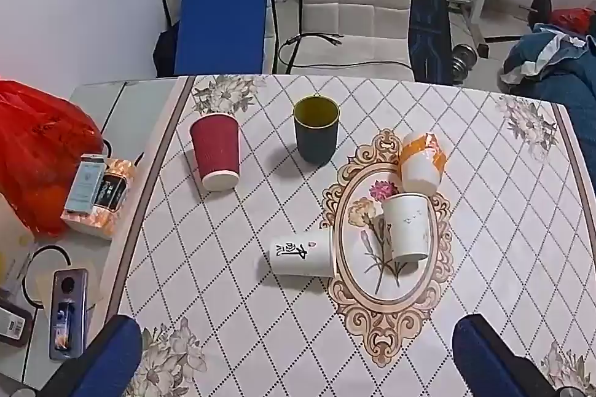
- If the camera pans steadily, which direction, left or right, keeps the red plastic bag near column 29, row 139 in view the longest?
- Left
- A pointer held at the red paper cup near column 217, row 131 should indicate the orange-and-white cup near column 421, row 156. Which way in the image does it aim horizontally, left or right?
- Right
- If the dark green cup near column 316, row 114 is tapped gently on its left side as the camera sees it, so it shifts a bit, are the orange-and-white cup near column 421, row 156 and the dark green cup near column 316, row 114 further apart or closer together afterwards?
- Closer together
